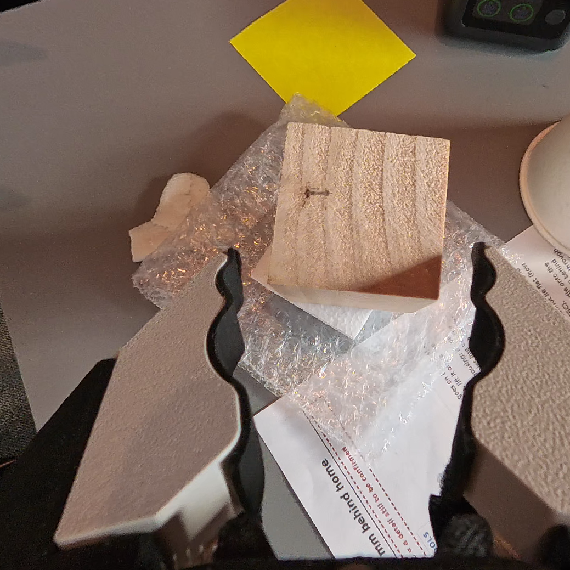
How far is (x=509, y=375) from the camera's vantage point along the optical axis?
7.8cm

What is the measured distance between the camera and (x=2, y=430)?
4.306ft

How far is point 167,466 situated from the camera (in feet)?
0.24

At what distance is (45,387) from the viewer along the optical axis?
24.1 cm

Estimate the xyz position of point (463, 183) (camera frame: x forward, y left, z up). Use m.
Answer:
(0.232, -0.102, 0.057)

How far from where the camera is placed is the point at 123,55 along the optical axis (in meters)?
0.27

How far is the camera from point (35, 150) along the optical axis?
26.8 centimetres

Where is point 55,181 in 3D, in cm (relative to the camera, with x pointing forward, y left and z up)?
(26.3, 11.7, 5.6)

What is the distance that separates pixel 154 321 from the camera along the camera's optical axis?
106mm

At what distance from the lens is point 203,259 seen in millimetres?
231

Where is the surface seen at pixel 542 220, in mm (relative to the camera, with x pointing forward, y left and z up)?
(215, -139, 35)

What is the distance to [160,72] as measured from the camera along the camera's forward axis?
0.27 metres
